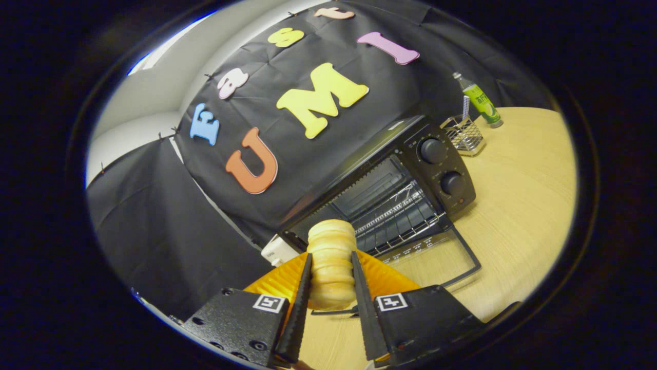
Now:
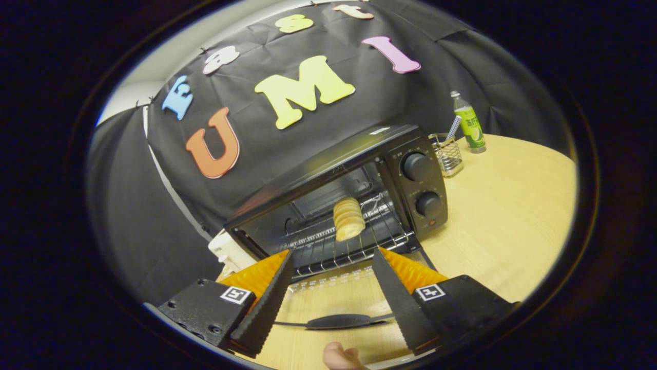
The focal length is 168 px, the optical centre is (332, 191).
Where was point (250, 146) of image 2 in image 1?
[286, 159]
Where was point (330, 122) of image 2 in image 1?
[355, 123]
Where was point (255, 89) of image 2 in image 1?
[277, 106]
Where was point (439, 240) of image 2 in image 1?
[471, 217]
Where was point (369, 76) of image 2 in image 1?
[377, 73]
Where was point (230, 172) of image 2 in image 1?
[273, 185]
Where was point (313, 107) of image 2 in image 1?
[335, 112]
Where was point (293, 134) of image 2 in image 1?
[324, 141]
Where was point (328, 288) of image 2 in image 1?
hidden
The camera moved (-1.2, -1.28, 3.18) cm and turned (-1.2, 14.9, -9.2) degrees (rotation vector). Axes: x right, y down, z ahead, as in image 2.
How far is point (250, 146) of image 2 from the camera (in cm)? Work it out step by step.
In image 1: (286, 159)
Lens distortion: too large to triangulate
Estimated depth ≈ 57.0 cm
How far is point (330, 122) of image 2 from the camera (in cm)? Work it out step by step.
In image 1: (355, 123)
Lens distortion: too large to triangulate
Estimated depth ≈ 54.2 cm
